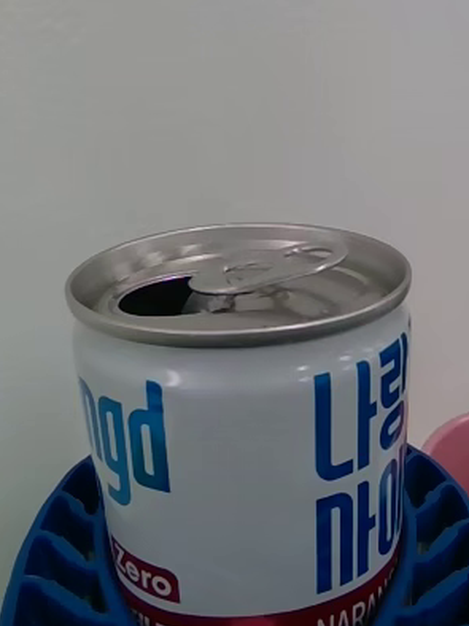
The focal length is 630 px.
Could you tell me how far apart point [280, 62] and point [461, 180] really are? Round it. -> Estimated: 16 centimeters.
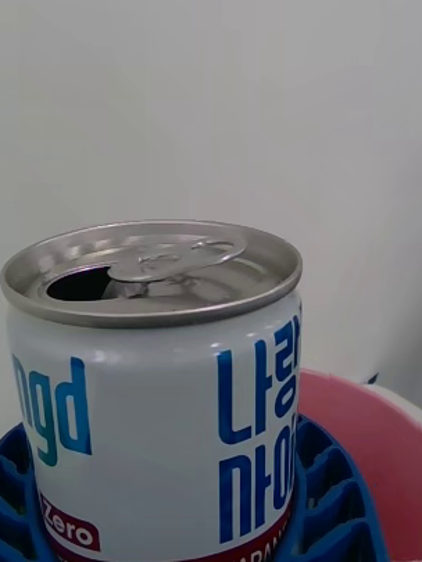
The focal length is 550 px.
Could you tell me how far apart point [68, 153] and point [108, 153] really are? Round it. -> Estimated: 3 centimeters.
